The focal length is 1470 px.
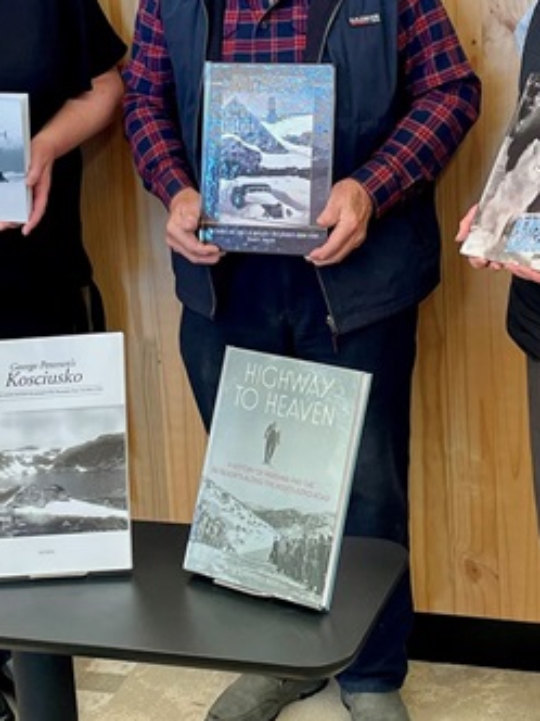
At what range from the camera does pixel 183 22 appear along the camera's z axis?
8.14 ft

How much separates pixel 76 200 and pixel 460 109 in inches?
30.6

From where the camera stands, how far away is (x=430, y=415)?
287 centimetres

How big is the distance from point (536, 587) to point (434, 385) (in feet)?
1.46

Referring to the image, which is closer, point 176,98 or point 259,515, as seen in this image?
point 259,515

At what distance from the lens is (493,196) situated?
2.20m

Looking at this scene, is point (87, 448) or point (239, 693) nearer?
point (87, 448)

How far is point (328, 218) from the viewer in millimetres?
2338

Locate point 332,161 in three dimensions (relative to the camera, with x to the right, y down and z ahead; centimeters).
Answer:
(10, -33, 242)

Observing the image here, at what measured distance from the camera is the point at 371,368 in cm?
256

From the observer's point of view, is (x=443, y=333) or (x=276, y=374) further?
(x=443, y=333)

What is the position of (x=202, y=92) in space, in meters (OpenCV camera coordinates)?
(-0.11, -0.45, 2.48)

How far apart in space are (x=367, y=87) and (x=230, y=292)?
16.8 inches

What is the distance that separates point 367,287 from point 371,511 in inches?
16.4

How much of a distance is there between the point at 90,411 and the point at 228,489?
0.21 metres

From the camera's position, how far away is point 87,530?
1.79m

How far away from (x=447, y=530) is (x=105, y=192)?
3.13 feet

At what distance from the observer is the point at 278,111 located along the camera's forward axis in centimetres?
230

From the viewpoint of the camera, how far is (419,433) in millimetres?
2888

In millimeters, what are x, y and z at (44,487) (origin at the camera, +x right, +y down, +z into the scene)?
(-276, 154, 1817)

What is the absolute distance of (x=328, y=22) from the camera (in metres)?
2.38
